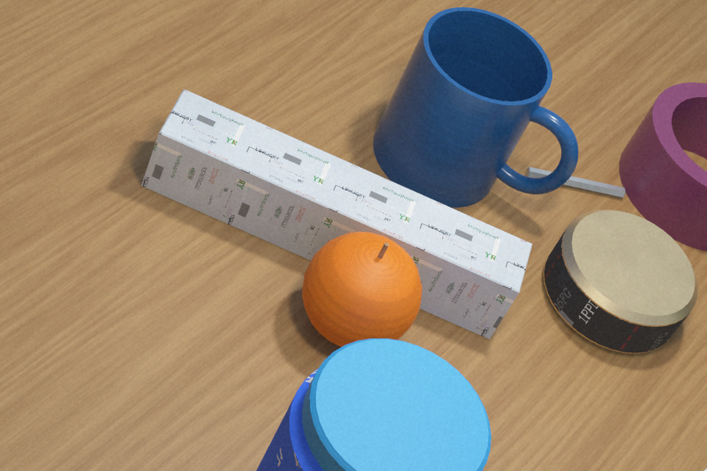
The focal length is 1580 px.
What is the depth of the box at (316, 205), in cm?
84.4
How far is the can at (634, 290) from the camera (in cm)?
88.6
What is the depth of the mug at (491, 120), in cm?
89.9
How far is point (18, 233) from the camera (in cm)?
81.9
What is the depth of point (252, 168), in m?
0.841
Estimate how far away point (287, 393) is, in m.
0.808
